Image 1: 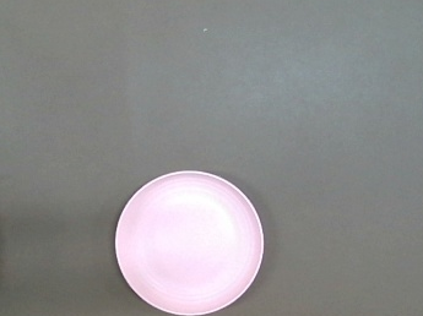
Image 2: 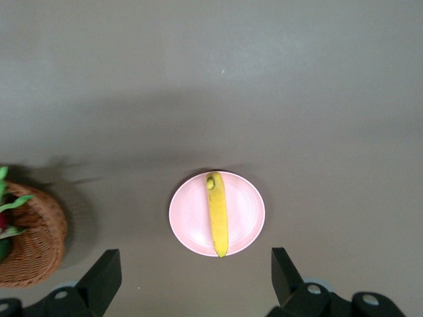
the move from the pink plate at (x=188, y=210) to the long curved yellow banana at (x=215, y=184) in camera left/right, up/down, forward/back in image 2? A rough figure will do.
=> right: 6 cm; up: 6 cm; back: 5 cm
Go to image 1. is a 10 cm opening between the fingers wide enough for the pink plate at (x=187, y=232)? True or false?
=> false
